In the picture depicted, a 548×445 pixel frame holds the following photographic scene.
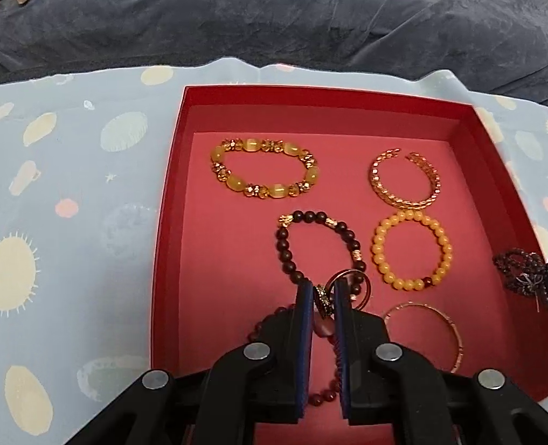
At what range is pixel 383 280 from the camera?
0.692 ft

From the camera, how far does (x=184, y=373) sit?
0.574 ft

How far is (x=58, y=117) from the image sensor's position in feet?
0.869

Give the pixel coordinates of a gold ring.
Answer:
(349, 284)

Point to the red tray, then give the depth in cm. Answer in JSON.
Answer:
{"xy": [171, 228], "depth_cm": 19.0}

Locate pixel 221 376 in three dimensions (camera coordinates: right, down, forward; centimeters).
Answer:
(-1.4, 3.7, 7.3)

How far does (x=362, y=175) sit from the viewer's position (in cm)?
25.3

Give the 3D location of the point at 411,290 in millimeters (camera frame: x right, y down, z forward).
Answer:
(92, 48, 208)

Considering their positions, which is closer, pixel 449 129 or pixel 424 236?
pixel 424 236

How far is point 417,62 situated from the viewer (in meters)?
0.707

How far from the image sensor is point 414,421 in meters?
0.054

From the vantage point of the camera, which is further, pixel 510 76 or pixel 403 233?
pixel 510 76

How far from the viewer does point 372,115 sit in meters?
0.253

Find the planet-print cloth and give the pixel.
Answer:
(25, 228)

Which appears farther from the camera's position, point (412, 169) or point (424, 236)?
point (412, 169)

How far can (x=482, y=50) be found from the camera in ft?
2.131

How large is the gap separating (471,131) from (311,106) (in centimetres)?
14.3

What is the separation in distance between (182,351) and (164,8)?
2.281 feet

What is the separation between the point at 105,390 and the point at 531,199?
15.39 inches

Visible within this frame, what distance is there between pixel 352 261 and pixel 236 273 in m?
0.077
